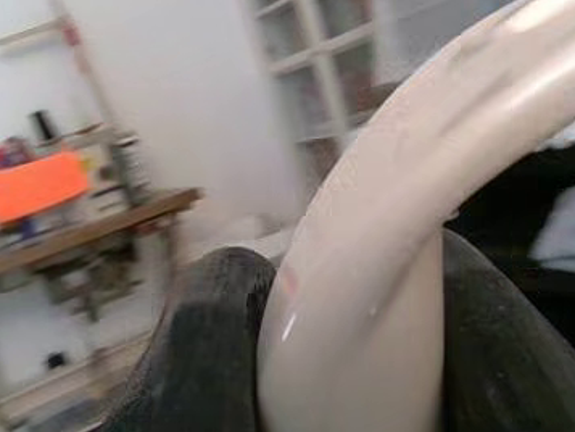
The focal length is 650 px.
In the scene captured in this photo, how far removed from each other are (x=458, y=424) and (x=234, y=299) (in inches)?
1.05

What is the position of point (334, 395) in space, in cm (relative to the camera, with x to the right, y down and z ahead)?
(0.5, 1.7, 6.1)

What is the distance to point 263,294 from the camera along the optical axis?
0.241 feet

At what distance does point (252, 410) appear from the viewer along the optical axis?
0.204 feet

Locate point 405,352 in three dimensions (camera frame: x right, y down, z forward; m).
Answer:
(0.011, 0.013, 0.061)

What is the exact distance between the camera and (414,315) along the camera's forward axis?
0.200 feet

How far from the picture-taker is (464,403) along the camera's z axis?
0.061 m

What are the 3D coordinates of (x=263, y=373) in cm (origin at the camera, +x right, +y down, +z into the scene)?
(-0.2, 1.6, 6.4)

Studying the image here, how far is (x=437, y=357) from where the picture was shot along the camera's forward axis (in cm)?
6.4

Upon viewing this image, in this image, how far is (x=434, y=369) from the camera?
64 millimetres

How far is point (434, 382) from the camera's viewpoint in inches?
2.51

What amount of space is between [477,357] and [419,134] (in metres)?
0.022

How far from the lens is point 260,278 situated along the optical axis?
0.076 metres

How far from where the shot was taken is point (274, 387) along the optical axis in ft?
0.207

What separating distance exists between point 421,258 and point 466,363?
0.47 inches
